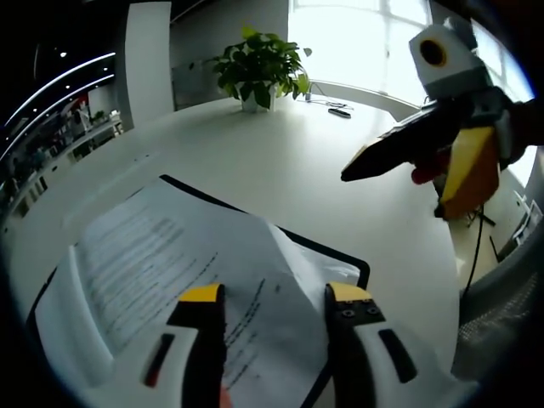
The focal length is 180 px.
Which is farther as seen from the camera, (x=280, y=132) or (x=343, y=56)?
(x=343, y=56)

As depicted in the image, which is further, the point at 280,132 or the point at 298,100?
the point at 298,100

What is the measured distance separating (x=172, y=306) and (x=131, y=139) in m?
0.673

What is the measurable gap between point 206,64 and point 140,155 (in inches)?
110.11

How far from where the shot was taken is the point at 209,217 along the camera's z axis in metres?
0.178

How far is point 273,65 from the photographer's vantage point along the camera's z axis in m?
0.429

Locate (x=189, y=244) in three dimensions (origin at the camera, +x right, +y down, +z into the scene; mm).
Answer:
(-77, 37, 148)

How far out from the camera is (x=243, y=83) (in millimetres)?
510

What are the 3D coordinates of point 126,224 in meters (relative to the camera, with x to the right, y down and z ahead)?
(-0.177, 0.025, 0.159)

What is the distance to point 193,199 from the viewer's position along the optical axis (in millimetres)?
204

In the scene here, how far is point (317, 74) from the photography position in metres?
1.716

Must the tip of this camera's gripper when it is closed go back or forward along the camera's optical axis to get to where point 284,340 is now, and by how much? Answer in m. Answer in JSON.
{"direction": "back", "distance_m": 0.029}

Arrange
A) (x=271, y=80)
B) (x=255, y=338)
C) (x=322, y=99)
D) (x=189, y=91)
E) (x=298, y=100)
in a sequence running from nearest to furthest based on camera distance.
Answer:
(x=255, y=338)
(x=271, y=80)
(x=298, y=100)
(x=322, y=99)
(x=189, y=91)

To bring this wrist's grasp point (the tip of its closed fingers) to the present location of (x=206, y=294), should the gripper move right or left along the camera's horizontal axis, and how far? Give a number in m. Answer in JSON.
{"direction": "left", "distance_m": 0.043}

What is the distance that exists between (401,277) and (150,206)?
29.1cm

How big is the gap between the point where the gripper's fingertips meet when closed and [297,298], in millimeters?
15

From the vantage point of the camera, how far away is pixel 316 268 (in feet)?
0.439

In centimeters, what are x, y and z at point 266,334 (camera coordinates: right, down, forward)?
(-0.5, 8.2, 9.1)

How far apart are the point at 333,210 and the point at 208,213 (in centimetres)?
14.0

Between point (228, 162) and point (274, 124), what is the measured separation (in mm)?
255

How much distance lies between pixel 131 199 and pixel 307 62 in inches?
92.27

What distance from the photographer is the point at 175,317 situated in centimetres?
6.3

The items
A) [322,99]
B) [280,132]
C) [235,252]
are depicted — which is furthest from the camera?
[322,99]

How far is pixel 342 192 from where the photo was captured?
0.745 ft

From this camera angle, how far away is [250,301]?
11.0 cm

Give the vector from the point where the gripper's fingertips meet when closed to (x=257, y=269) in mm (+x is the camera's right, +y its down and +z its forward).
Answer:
(-17, -9, 14)
